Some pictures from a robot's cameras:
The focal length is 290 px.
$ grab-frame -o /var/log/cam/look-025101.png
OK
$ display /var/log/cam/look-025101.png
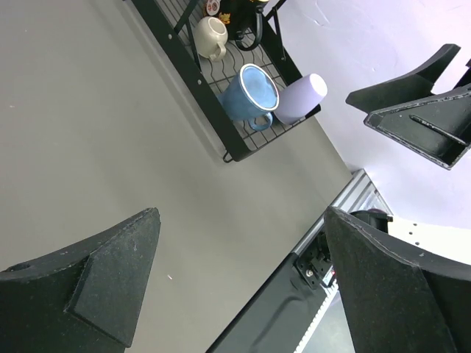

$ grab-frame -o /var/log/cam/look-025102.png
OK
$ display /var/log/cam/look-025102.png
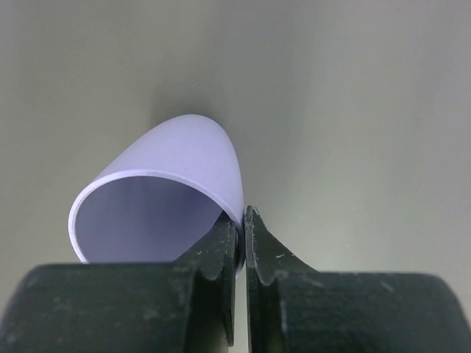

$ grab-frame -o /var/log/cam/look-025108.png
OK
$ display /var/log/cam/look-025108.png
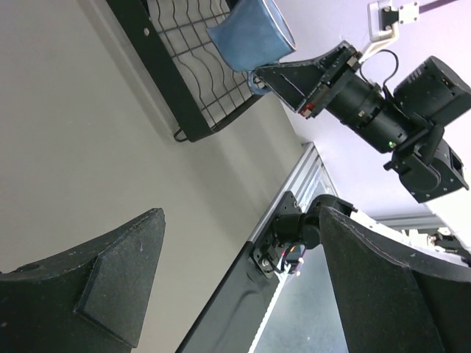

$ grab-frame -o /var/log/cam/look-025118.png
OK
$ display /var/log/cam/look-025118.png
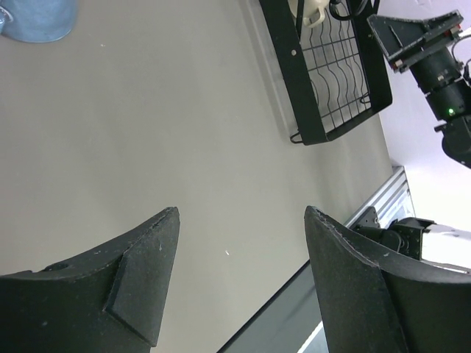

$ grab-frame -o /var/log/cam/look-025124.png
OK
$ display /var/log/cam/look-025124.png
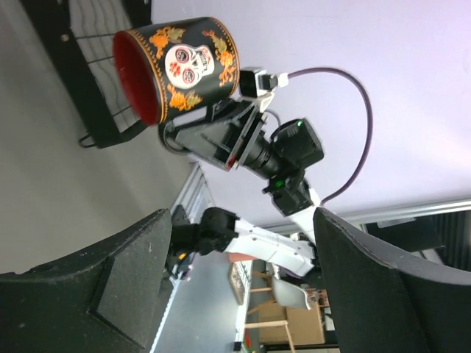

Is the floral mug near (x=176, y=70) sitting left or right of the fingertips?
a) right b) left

b) left

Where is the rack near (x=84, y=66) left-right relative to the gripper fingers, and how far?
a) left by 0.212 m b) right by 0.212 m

a) left by 0.212 m

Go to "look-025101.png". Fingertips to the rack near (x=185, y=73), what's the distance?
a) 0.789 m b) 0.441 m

b) 0.441 m

